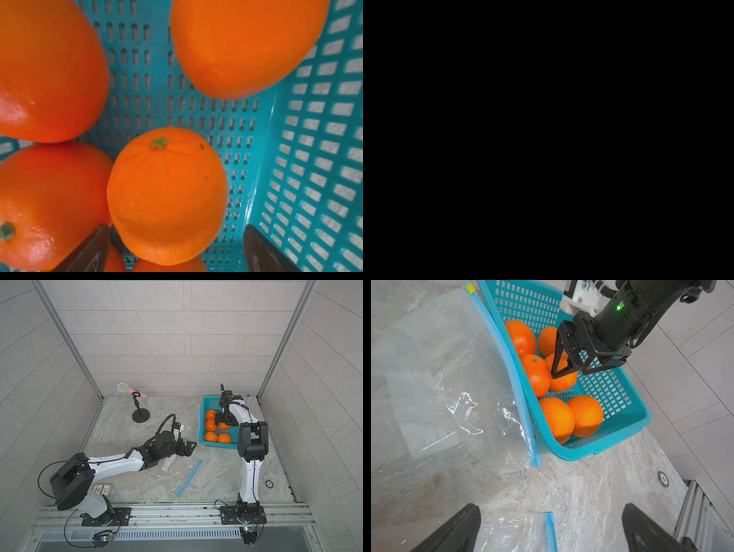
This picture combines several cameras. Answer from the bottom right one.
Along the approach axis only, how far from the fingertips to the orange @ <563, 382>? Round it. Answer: 23 cm.
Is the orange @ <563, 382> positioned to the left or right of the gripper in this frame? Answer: Right.
